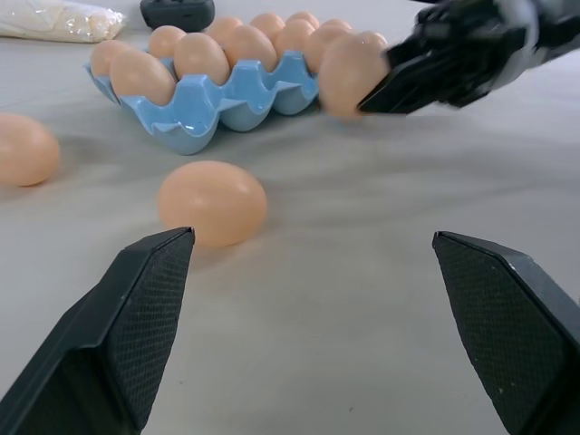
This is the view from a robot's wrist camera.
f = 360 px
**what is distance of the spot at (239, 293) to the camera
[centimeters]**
~14.9 cm

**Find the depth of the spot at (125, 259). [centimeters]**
~7.4 cm

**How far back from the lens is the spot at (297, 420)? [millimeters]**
~109 mm

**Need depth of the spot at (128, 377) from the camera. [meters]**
~0.062 m

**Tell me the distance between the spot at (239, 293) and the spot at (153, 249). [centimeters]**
~7.6 cm

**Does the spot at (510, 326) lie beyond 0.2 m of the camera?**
nope

